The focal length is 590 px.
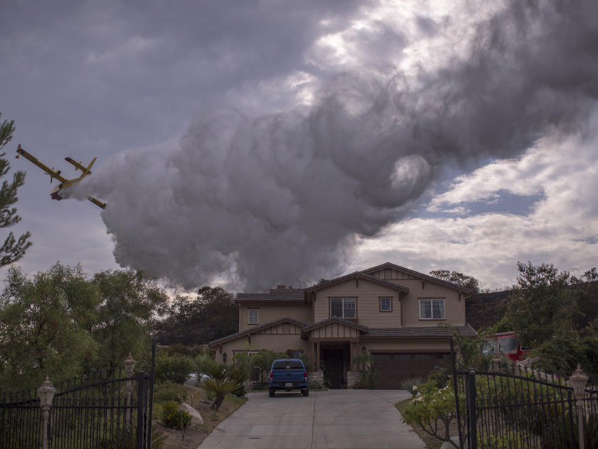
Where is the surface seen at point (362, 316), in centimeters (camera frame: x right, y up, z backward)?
(454, -651, -4195)

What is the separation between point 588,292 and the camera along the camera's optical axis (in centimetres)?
6373

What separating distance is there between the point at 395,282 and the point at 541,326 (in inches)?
527

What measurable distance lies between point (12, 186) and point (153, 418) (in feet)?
24.7

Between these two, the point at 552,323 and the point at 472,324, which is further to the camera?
the point at 472,324

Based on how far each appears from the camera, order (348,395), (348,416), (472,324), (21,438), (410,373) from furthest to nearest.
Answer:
1. (472,324)
2. (410,373)
3. (348,395)
4. (348,416)
5. (21,438)

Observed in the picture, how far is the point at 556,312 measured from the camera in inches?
1253

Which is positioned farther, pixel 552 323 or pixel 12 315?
pixel 552 323

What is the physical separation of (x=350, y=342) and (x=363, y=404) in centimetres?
1426

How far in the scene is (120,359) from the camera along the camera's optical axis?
65.9 ft

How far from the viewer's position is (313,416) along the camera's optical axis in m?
20.0

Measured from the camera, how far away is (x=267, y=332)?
41304mm

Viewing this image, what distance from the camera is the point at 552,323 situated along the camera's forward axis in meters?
31.5

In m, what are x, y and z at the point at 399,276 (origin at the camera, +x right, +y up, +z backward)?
(7.44, -3.88, -43.83)

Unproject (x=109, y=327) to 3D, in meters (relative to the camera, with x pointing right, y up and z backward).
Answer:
(-6.60, -3.61, -20.36)

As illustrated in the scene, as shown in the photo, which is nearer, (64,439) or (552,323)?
(64,439)

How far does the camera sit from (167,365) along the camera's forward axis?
85.2 feet

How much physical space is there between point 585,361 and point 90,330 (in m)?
18.4

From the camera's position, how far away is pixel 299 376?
93.5 feet

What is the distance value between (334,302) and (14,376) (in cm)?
3150

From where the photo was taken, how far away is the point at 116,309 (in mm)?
20565

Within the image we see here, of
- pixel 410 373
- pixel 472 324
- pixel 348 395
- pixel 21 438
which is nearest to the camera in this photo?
pixel 21 438

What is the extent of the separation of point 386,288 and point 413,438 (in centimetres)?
2753
